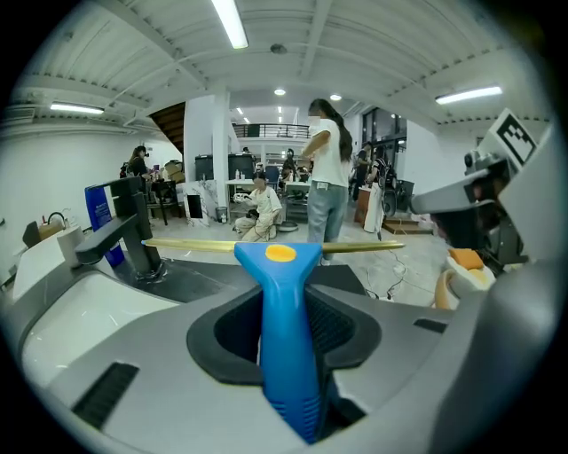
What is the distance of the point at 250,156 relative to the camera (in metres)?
2.443

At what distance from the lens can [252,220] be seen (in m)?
1.790

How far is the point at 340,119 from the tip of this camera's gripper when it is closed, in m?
1.172

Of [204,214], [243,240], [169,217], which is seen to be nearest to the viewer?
[243,240]

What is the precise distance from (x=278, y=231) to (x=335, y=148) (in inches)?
59.68

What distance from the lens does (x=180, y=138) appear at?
2.927 m

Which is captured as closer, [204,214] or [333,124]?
[333,124]

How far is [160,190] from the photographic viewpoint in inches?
80.26

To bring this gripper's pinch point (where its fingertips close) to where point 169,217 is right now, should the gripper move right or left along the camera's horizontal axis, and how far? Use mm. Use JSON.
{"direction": "left", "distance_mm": 2478}

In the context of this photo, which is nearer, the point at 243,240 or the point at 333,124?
the point at 333,124

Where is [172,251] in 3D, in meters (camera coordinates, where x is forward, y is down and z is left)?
(1.439, 0.376, 1.428)

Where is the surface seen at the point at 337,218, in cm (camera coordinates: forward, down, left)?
(103.3, -3.4, -45.0)

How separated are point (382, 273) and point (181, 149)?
5.420 meters

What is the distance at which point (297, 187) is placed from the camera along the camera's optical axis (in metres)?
2.163

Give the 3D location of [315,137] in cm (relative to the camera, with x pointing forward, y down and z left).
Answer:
(79.6, -57.2, -22.5)

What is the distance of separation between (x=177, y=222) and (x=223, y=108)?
232.4 cm

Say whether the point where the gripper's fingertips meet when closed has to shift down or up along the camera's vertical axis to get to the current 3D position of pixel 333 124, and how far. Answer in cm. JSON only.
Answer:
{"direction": "up", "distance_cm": 74.3}

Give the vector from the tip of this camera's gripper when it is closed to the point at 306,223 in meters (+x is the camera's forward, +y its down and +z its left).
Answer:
(2.398, -0.048, -0.459)

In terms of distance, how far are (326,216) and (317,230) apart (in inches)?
4.89

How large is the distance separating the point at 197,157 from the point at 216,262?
224.5 cm

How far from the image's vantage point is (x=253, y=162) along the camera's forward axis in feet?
8.346

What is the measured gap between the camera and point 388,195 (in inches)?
76.67

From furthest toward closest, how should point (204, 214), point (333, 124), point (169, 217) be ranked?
point (169, 217)
point (204, 214)
point (333, 124)

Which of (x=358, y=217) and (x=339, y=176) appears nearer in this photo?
(x=339, y=176)

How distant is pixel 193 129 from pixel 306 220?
10.187 feet

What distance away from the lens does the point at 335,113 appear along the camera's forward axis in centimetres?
80.5

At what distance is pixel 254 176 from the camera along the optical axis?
1670 millimetres
